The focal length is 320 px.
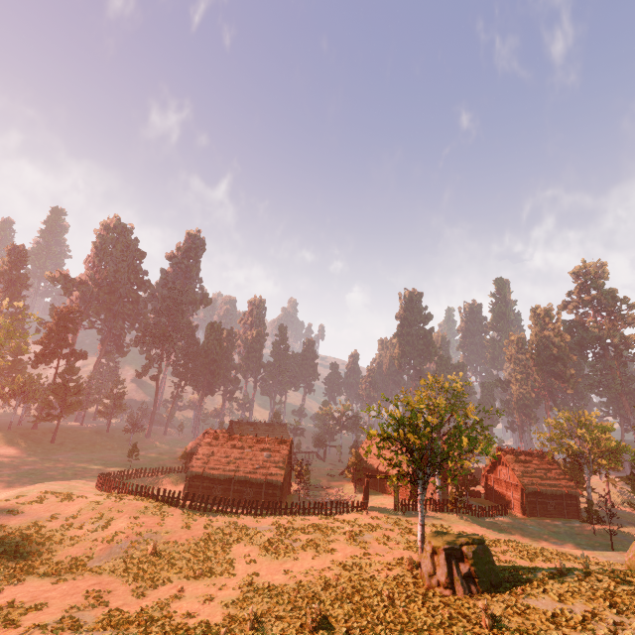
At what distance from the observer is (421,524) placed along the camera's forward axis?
20016 mm

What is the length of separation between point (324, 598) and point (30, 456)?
57077 millimetres

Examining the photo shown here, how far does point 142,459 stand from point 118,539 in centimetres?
3814

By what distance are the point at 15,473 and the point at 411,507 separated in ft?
164

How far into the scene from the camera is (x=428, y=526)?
102 feet

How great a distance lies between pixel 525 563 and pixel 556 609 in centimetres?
1329

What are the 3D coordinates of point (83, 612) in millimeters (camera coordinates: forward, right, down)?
(14766, -10867, 13727)

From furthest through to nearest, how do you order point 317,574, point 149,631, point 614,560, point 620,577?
point 614,560 > point 317,574 > point 620,577 > point 149,631

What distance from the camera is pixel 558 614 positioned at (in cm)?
1223

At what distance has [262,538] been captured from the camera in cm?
2489

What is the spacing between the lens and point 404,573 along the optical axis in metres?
18.2

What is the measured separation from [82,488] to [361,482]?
3775cm

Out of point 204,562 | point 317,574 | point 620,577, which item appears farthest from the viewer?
point 204,562

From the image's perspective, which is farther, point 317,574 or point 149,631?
point 317,574

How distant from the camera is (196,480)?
40.2 meters

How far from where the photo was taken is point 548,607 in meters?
13.0

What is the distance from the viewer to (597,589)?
13.9 metres

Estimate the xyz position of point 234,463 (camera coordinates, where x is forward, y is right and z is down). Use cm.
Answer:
(4131, -1078, 1904)

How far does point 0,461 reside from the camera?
4522cm

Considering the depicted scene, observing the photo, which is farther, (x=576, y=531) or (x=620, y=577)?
(x=576, y=531)

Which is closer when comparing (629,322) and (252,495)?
(252,495)

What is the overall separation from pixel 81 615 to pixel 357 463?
41.4 m

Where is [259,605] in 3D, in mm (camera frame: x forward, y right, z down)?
(15531, -2839, 14099)
